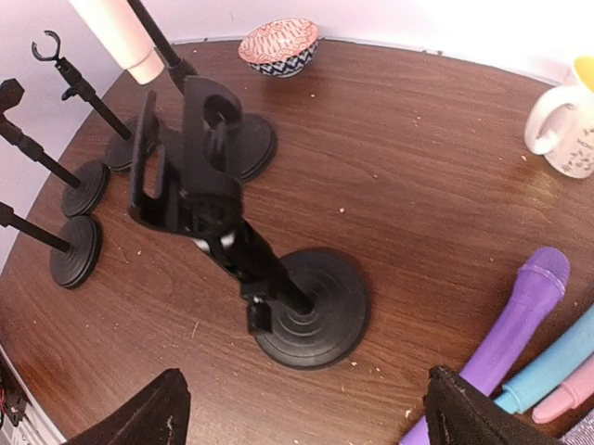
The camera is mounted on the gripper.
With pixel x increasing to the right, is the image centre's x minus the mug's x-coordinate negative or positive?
negative
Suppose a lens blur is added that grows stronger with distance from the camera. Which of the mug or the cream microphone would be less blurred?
the cream microphone
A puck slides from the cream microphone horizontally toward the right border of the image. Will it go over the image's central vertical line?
yes
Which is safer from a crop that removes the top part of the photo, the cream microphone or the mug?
the mug
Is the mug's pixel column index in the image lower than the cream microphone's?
no
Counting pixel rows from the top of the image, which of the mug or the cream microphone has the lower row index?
the cream microphone
